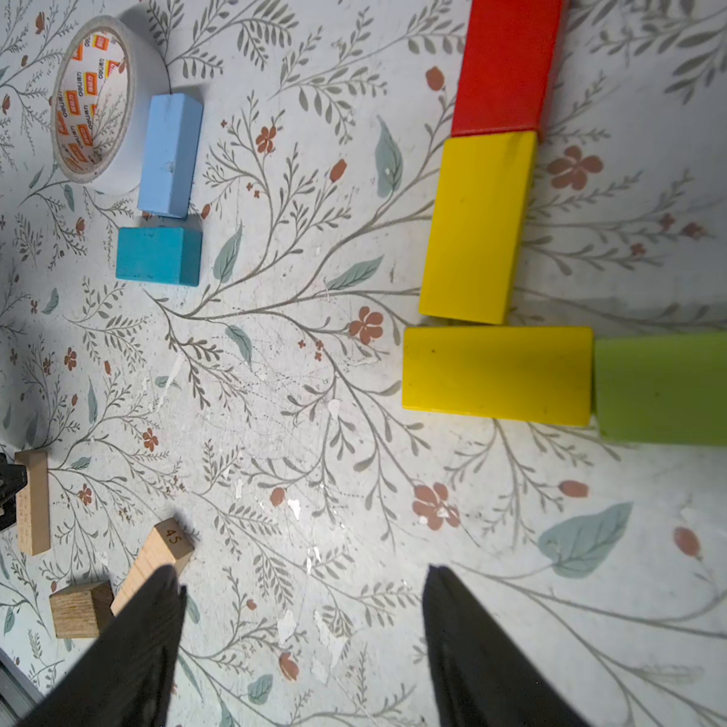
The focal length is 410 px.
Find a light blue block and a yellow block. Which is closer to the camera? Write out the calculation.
Light blue block: pixel (175, 112), depth ≈ 22.7 cm
Yellow block: pixel (487, 165), depth ≈ 14.3 cm
Depths: 14.3 < 22.7
Closer: yellow block
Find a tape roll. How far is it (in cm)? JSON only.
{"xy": [111, 74], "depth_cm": 28.3}
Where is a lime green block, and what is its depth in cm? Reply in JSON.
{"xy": [721, 395], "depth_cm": 11.5}
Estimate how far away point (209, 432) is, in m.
0.240
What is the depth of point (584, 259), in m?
0.140
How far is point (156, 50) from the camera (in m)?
0.257
